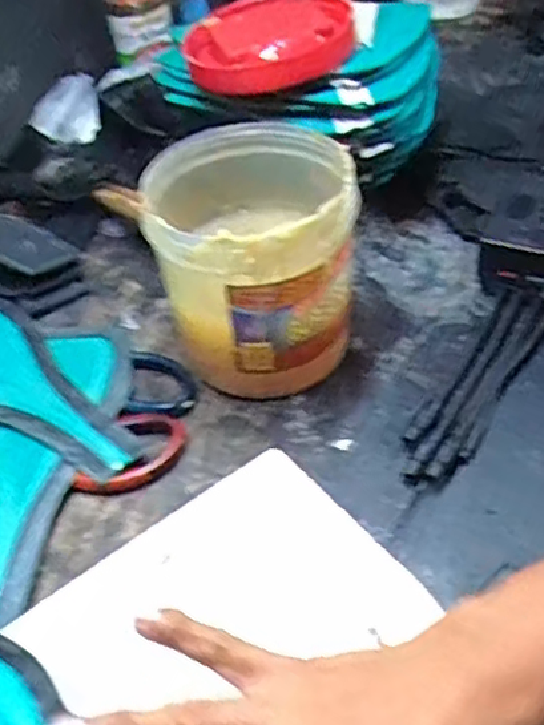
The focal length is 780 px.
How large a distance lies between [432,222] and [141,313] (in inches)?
9.11

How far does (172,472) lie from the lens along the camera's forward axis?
0.455 metres

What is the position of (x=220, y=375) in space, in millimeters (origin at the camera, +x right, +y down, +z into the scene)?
(-32, 8, 487)

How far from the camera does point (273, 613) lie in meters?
0.367

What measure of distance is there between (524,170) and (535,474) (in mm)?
262

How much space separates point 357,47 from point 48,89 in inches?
12.33

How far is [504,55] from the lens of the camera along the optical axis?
0.737m

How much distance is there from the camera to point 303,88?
20.12 inches

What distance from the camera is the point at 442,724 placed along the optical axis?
287mm

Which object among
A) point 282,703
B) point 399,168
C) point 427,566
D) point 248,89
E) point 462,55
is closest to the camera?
point 282,703

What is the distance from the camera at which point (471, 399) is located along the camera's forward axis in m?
0.473

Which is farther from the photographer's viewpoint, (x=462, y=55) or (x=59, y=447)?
(x=462, y=55)

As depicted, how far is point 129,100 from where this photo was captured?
603mm

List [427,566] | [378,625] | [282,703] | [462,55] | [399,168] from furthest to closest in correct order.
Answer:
[462,55] → [399,168] → [427,566] → [378,625] → [282,703]

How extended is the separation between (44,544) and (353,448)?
179 mm

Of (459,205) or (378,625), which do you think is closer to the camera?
(378,625)

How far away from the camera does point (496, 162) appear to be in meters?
0.610

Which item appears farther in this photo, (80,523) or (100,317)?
(100,317)

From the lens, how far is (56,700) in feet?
1.131

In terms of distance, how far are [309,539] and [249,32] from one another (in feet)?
1.108

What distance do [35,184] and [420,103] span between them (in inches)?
12.25

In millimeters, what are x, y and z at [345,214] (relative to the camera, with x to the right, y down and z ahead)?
(40, -80, 423)

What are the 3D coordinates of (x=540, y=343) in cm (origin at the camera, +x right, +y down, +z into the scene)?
(17.2, -1.2, 50.4)
